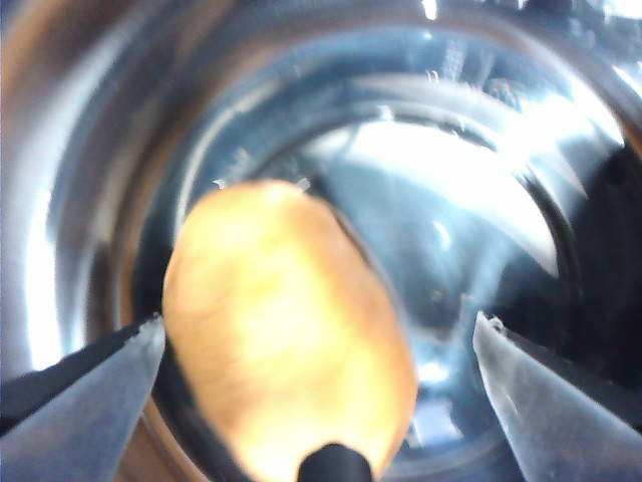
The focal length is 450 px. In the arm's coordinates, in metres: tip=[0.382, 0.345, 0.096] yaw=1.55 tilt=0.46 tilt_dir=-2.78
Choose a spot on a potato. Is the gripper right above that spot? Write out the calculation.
Potato: pixel (286, 332)
Spot straight below the gripper: (328, 326)
Offset right in the picture ≈ -0.004 m
Offset up in the picture ≈ 0.004 m
Picture right, in the arm's axes = (cos(yaw), sin(yaw)) = (cos(1.55), sin(1.55)) = (0.021, 1.000)
Picture up, in the arm's axes = (-sin(yaw), cos(yaw)) = (-1.000, 0.021)
Move = offset right · picture right + offset up · picture up = -0.004 · (0.021, 1.000) + 0.004 · (-1.000, 0.021) = (-0.004, -0.004) m
Target = tip + move = (0.382, 0.345) + (-0.004, -0.004) = (0.378, 0.341) m
Length of the move = √((-0.004)² + (-0.004)²) = 0.006 m
Lined up (within 0.02 m)? 0.006 < 0.02, so yes
